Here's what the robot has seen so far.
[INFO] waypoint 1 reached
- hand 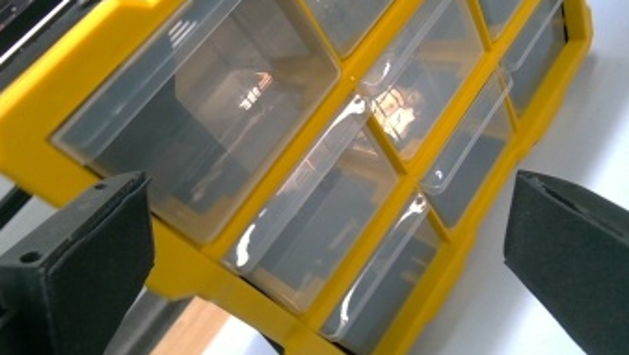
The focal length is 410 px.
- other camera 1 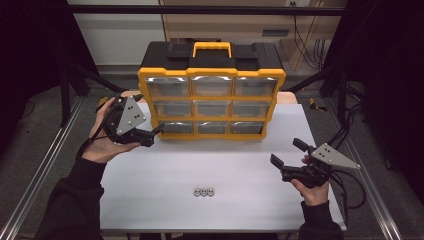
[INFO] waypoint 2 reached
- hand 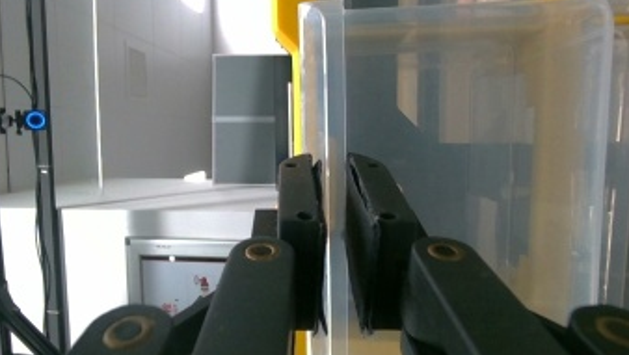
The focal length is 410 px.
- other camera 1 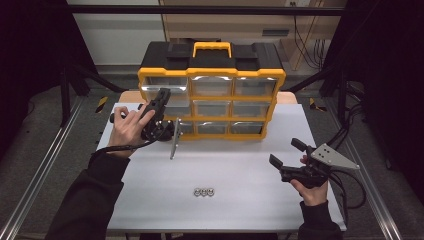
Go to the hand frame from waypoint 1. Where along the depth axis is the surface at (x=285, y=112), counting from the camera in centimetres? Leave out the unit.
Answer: 20.4
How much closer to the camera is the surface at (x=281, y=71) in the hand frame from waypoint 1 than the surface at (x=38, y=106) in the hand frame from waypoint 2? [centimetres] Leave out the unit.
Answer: 117.7
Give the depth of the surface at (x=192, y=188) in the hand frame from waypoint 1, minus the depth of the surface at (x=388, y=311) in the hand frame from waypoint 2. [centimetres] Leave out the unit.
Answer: 9.7
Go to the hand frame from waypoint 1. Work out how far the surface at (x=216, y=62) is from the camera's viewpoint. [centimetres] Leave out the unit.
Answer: 17.5
